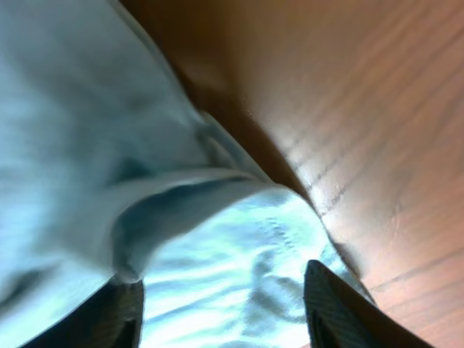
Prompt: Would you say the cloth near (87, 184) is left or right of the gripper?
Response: left

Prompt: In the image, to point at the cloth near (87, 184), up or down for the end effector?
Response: up

